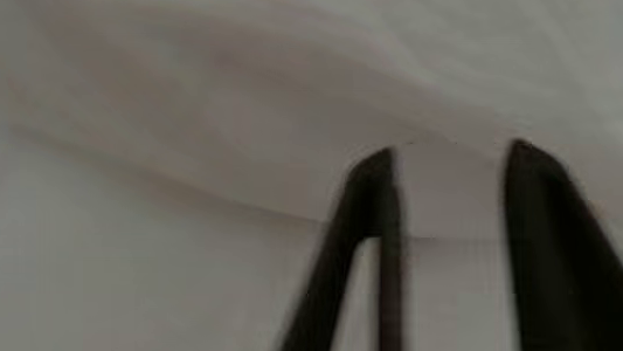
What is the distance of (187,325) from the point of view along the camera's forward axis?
0.737 ft

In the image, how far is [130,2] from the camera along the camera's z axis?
0.155 metres

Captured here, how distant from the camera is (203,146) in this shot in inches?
7.32

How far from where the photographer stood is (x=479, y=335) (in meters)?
0.212

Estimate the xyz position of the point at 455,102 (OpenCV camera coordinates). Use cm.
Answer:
(3.0, -1.5, 15.6)

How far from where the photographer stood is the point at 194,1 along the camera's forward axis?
0.496ft

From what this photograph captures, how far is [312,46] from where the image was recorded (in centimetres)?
15.3

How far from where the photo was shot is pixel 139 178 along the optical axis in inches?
9.80

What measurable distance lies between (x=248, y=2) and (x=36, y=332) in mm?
132

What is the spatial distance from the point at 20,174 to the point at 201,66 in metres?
0.122

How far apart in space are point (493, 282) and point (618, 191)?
0.061 meters

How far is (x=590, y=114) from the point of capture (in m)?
0.155

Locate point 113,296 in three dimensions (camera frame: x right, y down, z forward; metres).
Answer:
(-0.058, 0.036, 0.232)

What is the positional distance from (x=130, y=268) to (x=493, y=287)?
0.358ft

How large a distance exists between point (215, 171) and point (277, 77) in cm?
4.2

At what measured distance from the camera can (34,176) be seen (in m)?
0.256

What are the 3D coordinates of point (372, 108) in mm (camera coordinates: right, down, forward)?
(13, -15, 166)
